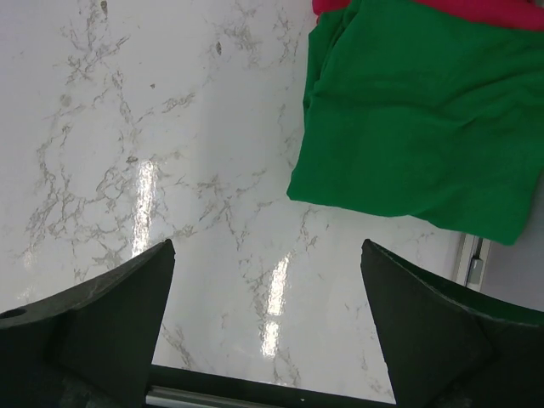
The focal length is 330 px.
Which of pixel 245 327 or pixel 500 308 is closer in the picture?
pixel 500 308

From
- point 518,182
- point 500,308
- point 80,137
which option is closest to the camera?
point 500,308

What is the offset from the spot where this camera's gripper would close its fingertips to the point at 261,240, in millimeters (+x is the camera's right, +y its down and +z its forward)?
(-8, 18, 214)

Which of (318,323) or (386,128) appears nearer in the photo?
(386,128)

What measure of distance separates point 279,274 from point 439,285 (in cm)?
28.0

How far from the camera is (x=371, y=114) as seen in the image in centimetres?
29.3

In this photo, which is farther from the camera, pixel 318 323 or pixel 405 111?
pixel 318 323

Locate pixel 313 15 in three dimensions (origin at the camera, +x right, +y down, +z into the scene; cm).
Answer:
(4.4, -19.6, 34.1)

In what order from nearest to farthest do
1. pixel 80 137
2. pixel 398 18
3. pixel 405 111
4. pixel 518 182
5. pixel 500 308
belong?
1. pixel 500 308
2. pixel 398 18
3. pixel 405 111
4. pixel 518 182
5. pixel 80 137

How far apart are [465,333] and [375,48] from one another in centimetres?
26.9

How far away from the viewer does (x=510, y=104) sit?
296mm

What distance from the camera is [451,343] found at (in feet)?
0.249

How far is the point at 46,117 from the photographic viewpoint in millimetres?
358

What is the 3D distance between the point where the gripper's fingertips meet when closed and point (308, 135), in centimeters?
17.8

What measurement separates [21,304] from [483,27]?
1.794 feet

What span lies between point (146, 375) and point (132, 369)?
0.016 m

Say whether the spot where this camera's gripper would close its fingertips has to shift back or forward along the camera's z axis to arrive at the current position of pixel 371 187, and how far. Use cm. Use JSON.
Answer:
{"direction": "forward", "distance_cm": 17.2}

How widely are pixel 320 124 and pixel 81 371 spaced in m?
0.263

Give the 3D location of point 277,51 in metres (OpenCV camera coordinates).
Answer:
(0.008, -0.160, 0.345)

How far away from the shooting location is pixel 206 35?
13.61 inches

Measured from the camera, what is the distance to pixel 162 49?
348mm

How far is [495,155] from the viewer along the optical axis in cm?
30.6

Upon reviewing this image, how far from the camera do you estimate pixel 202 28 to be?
345 millimetres

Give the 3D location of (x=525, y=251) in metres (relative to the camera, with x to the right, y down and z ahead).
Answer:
(0.266, 0.048, 0.342)

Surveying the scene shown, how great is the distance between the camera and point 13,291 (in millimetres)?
376

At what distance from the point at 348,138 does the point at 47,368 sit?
278mm

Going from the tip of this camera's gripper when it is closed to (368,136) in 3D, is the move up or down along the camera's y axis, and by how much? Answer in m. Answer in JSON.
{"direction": "up", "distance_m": 0.082}
